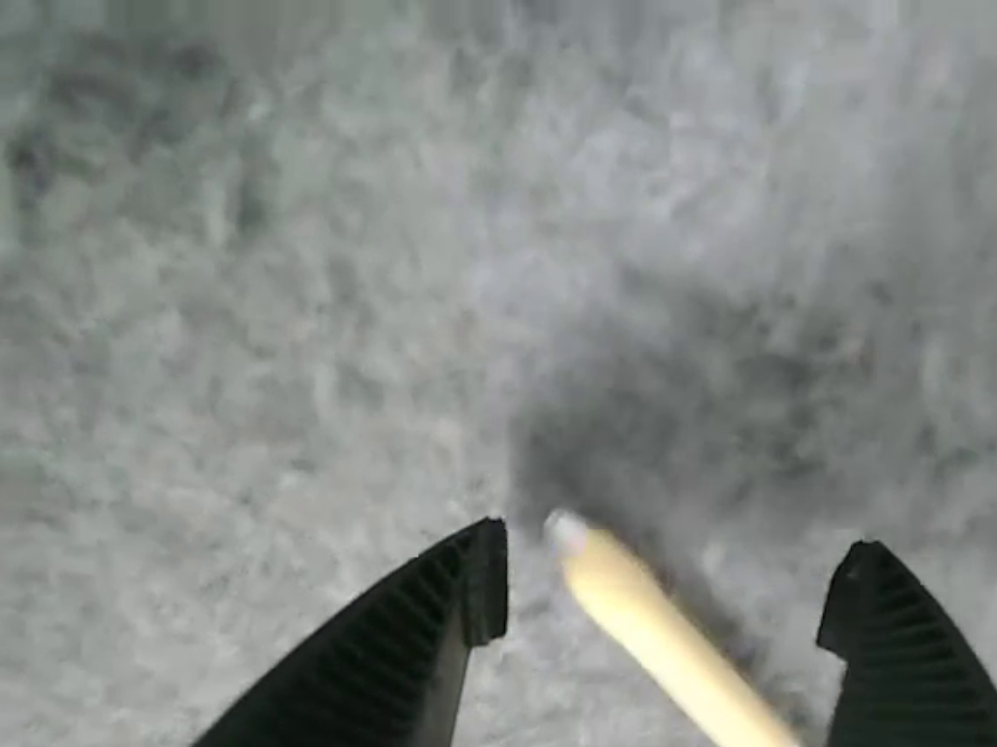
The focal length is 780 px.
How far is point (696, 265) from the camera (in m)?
0.102
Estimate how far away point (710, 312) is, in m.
0.106
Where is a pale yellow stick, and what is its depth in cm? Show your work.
Position in the image: (670, 655)
Edge pixels: (660, 686), (709, 639)
Size in pixels = √((709 - 660)² + (686 - 639)²) = 68 px
Actual size ≈ 1.2 cm
Depth = focal length × actual size / size in pixels = 780 × 1.2 / 68 = 13.8 cm
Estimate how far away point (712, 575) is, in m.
0.132
